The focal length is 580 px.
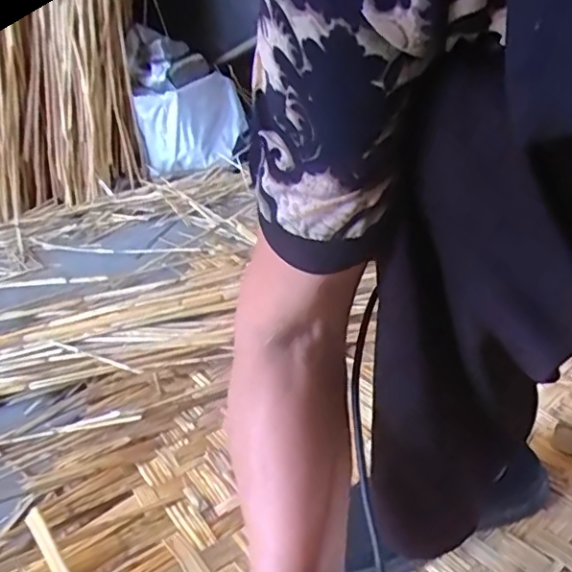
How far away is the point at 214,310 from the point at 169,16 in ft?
2.964

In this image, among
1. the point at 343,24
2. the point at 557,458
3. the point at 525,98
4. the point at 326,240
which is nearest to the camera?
the point at 525,98

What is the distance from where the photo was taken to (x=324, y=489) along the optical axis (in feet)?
1.099

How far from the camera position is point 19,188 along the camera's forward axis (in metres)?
1.328

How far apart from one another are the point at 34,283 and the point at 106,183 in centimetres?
36.8

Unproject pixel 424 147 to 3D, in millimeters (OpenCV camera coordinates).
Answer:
(59, -59, 244)

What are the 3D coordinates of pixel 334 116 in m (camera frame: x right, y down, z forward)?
(0.019, -0.068, 0.231)

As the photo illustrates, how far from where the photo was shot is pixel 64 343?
0.861 meters

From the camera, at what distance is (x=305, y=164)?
249 mm

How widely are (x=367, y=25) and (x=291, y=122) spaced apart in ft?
0.177

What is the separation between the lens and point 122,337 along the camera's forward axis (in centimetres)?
84.8

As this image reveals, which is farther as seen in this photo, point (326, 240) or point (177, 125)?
point (177, 125)

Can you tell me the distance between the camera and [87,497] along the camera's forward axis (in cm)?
61.5

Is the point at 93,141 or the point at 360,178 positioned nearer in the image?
the point at 360,178

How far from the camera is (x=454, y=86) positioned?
226 mm

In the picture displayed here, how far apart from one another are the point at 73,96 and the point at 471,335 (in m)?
1.215

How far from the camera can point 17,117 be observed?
4.021ft

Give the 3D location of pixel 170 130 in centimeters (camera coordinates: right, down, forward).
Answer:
(-28.2, -38.0, 140.8)

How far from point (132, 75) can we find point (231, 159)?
30.4 cm

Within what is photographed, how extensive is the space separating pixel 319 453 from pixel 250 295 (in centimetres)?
10.0

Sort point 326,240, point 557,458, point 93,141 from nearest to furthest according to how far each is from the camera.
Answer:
point 326,240 → point 557,458 → point 93,141

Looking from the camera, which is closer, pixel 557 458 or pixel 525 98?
pixel 525 98

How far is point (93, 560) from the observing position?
553 millimetres
